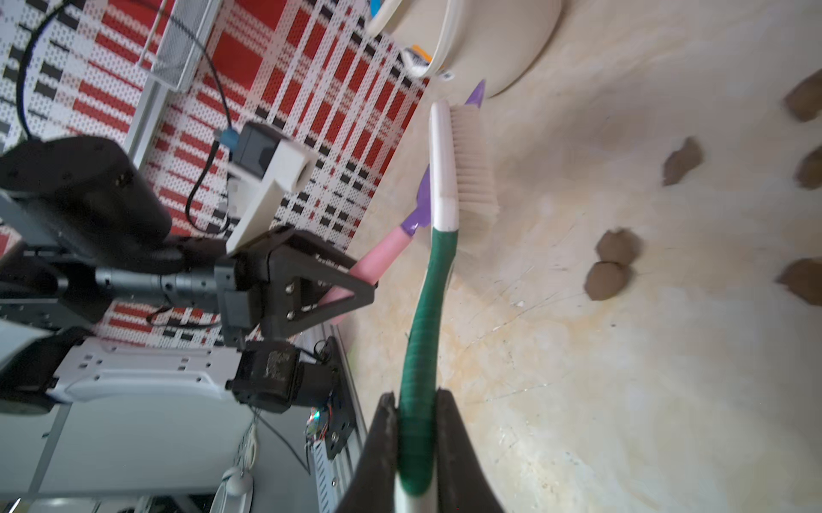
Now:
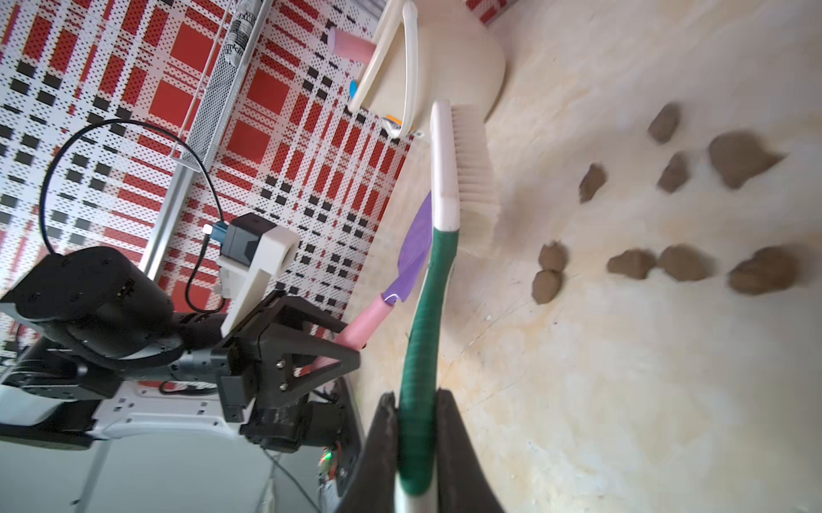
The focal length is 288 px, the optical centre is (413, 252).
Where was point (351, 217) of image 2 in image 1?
[350, 166]
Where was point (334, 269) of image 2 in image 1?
[328, 222]
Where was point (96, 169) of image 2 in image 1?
[43, 70]
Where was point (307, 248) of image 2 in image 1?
[300, 195]
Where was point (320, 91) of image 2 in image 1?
[324, 9]
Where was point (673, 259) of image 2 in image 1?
[806, 275]
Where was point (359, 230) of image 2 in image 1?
[358, 182]
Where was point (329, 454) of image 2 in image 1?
[318, 414]
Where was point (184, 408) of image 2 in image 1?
[162, 364]
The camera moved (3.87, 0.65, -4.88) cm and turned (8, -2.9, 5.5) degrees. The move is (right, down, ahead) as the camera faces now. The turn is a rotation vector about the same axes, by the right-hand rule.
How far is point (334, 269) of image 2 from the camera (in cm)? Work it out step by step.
Same point in image 1: (328, 222)
Lens distortion: small
With the camera's turn undone = (328, 222) rotated by (-8, 2.9, -5.5) degrees = (343, 270)
Shift in x = 343 − 334 = 9 px, too small to triangulate
Depth ≈ 76.8 cm
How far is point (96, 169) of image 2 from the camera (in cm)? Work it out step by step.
Same point in image 1: (43, 70)
Lens distortion: small, but non-square pixels can throw off triangulation
Depth ≈ 54.9 cm
